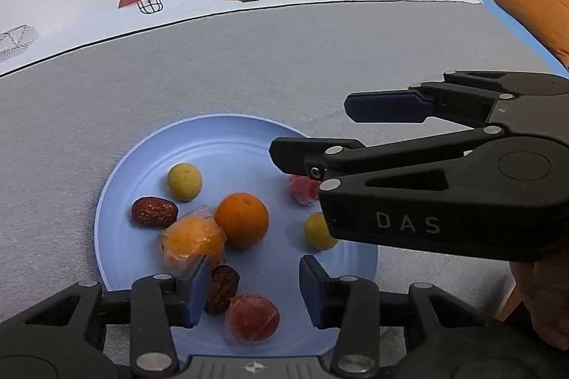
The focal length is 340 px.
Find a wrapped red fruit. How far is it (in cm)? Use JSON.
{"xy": [253, 317], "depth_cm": 19.1}
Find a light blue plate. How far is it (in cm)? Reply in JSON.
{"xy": [220, 134], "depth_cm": 28.3}
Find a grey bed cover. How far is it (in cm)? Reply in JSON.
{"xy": [36, 129], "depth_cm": 26.4}
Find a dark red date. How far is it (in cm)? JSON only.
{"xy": [222, 287], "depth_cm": 20.7}
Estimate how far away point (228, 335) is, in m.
0.201
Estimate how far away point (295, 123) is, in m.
0.331
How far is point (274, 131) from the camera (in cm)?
28.9
